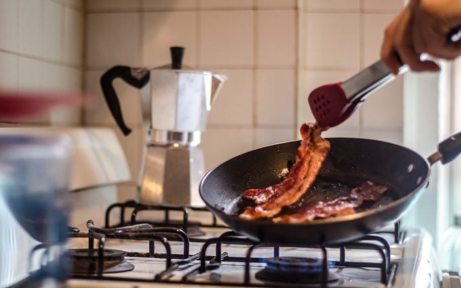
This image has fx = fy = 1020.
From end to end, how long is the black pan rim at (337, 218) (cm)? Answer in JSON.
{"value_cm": 22.8}

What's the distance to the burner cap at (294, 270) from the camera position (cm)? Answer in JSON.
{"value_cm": 103.3}

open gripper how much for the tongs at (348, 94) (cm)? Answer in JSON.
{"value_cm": 3.6}

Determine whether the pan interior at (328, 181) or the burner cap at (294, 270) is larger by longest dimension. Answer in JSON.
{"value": "pan interior"}

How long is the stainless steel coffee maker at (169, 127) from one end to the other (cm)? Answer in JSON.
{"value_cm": 22.2}

